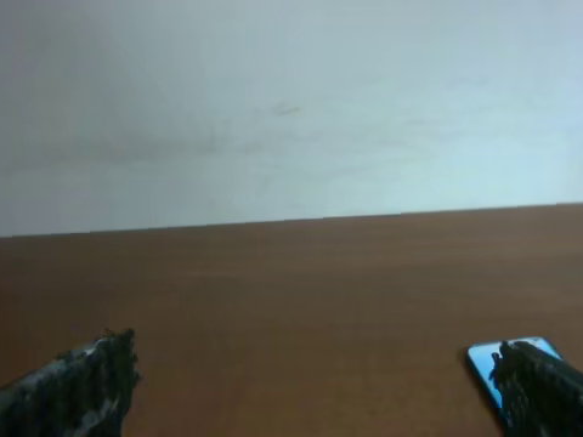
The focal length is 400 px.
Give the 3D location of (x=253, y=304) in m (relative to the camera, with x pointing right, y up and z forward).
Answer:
(-0.042, -0.097, 0.450)

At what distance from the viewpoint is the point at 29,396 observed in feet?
0.223

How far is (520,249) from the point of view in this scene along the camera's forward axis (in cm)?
49.0

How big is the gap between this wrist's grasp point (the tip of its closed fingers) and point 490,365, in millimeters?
290

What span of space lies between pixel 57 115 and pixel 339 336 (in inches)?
20.15

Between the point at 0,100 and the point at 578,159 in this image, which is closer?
the point at 578,159

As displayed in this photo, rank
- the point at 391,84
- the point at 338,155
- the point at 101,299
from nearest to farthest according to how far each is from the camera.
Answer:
the point at 101,299, the point at 391,84, the point at 338,155

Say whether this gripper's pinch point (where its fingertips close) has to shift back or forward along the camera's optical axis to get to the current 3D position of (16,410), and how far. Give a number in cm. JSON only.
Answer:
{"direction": "back", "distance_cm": 3.0}

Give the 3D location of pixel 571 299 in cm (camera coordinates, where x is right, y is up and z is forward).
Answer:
(29.8, -8.6, 39.2)

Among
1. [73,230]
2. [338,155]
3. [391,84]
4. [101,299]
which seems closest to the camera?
[101,299]

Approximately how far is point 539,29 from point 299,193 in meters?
0.398

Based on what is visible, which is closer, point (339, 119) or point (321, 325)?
point (321, 325)

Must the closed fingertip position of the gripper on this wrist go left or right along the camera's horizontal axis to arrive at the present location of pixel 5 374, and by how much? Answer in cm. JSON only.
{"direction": "left", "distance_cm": 27.7}

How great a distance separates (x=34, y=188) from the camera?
65.1cm

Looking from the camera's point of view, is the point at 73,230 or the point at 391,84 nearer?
the point at 391,84

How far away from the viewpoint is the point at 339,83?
1.779 feet

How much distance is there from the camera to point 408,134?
0.564m

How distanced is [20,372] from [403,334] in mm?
370

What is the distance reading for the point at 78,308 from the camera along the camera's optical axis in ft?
1.573

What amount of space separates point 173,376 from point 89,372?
1.024 feet

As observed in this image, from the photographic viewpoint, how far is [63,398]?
0.246 feet

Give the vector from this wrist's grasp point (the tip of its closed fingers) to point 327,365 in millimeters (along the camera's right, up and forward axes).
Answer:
(26, -99, 259)

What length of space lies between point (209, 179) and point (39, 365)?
323 millimetres

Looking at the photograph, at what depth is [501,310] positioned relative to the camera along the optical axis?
1.287 feet

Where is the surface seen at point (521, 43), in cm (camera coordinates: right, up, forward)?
(30.7, 23.4, 49.8)

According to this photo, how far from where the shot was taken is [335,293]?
1.480ft

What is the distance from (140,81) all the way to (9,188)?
288 mm
